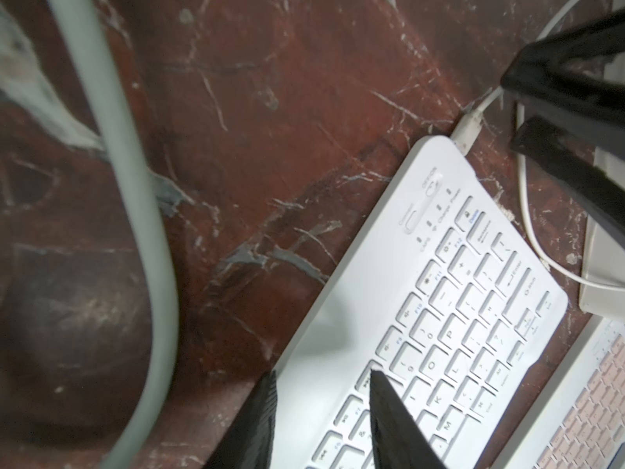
1. distance camera the point at (463, 225)
[meters] Digits only.
0.121
2. How far are the point at (555, 287) and the white plug located at (467, 129) from each other? [meters] Digits only.
0.117
3. Is the separation between the white plug located at (467, 129) and the camera under 0.06 m?
No
